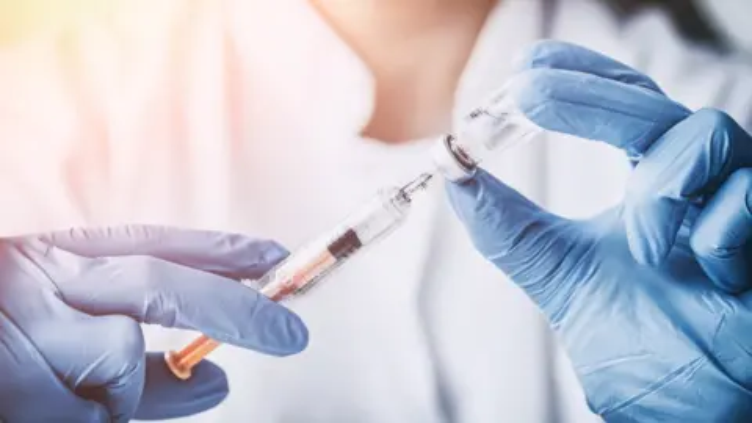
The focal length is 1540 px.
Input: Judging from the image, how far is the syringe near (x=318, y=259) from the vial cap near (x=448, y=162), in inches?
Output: Around 2.0 inches.
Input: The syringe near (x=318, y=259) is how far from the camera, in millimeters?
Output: 487 millimeters from the camera.
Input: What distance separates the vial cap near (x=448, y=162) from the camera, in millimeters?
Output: About 481 millimeters.
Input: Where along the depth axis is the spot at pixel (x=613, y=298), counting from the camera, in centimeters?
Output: Roughly 49.9 centimeters.
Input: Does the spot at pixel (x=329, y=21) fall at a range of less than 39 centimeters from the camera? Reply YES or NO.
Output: NO
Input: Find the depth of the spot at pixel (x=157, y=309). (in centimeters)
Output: It's about 48.6 centimeters away.
